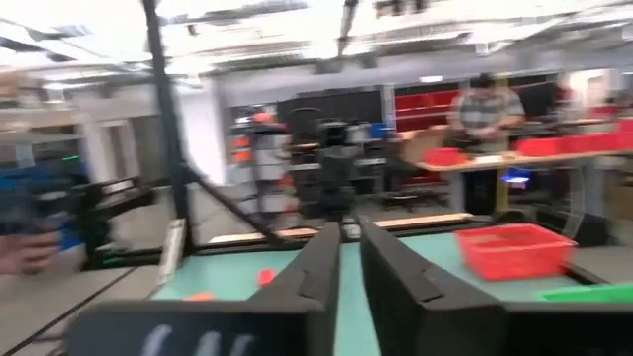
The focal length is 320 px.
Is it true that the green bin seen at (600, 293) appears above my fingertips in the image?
No.
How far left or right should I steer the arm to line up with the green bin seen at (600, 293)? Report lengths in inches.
12.3 inches to the right, more or less.
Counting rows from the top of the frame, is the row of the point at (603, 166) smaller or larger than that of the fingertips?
The row number is smaller for the point at (603, 166).
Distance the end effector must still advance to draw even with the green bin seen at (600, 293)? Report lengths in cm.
Approximately 20.1 centimeters.
